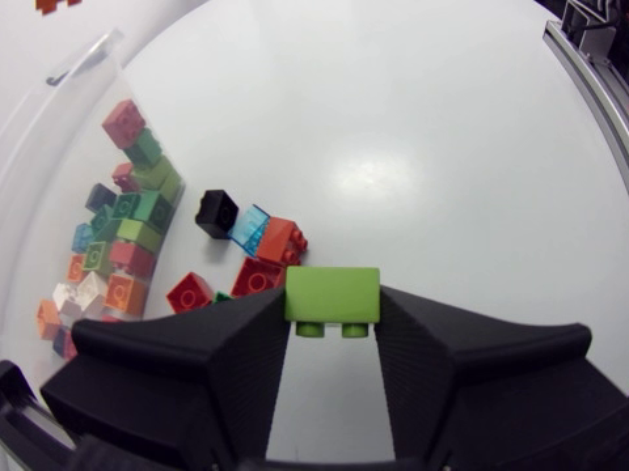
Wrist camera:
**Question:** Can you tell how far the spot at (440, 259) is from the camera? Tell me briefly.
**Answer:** From the viewpoint of this photo, the spot at (440, 259) is 20.4 centimeters away.

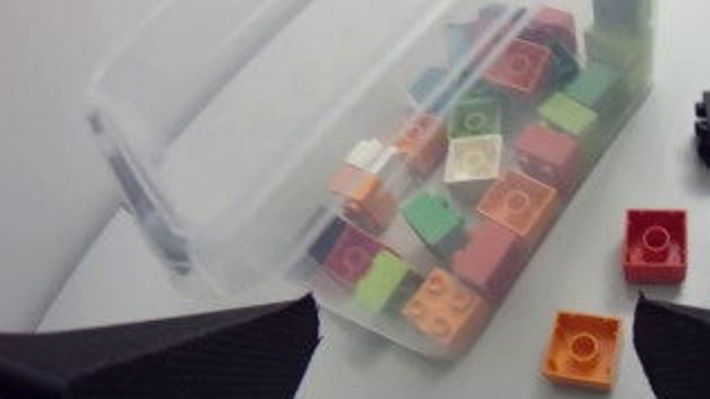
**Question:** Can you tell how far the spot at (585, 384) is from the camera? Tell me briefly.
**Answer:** From the viewpoint of this photo, the spot at (585, 384) is 19.9 centimeters away.

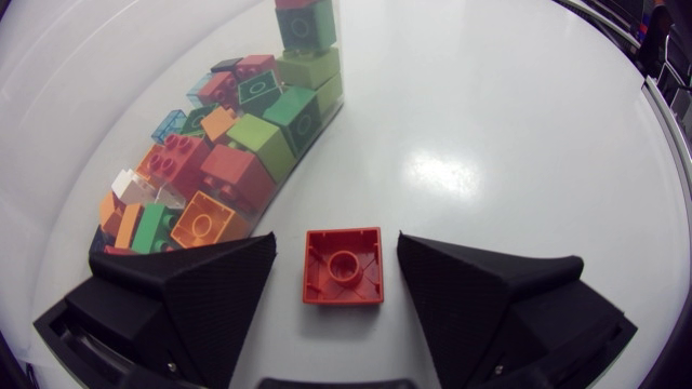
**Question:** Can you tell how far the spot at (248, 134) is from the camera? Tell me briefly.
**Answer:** From the viewpoint of this photo, the spot at (248, 134) is 10.3 centimeters away.

